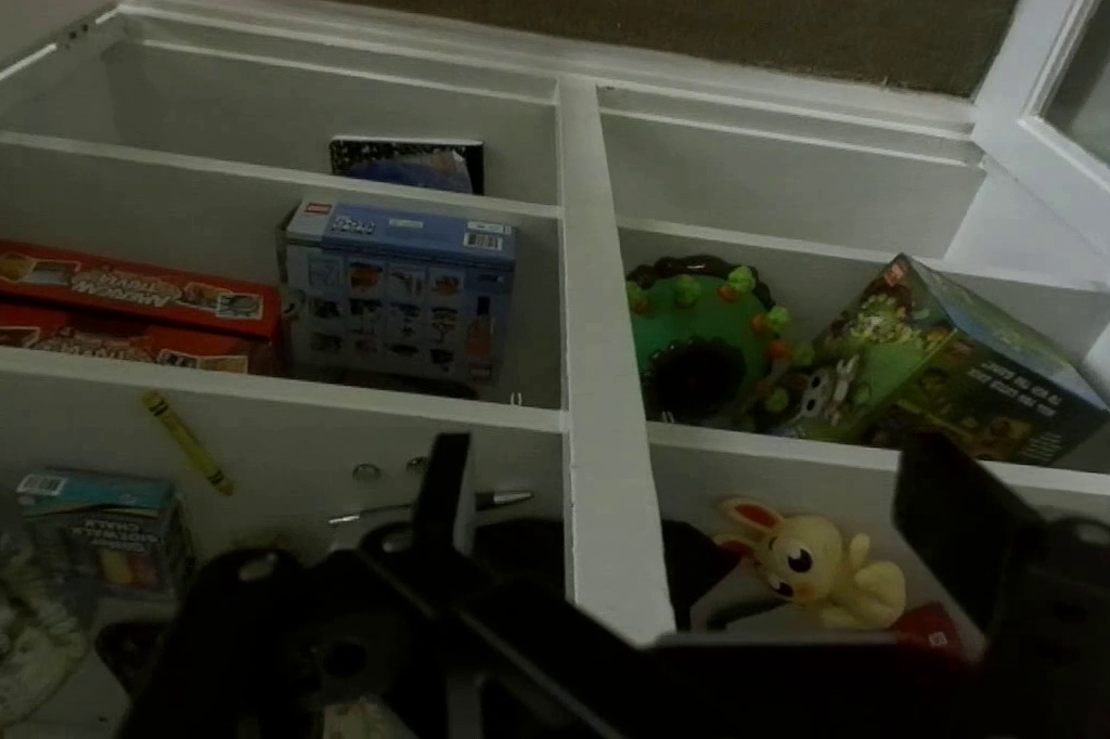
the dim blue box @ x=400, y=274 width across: 7.5 inches
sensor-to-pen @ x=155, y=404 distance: 18.3 inches
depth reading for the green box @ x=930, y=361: 25.0 inches
